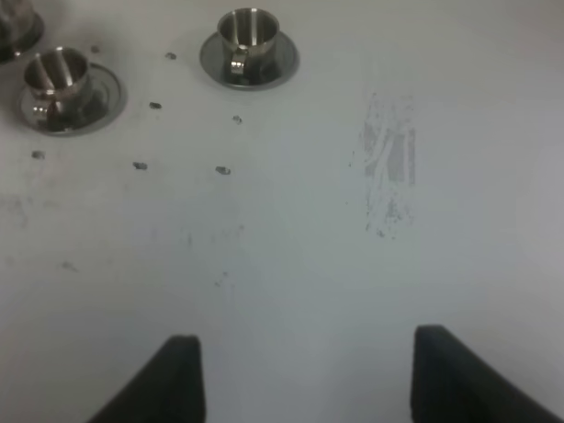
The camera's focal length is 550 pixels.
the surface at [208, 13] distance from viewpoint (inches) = 25.0
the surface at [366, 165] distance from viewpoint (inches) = 19.7
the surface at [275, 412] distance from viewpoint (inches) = 14.4
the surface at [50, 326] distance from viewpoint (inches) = 15.7
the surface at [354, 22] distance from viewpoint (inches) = 24.8
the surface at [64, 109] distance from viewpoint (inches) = 20.0
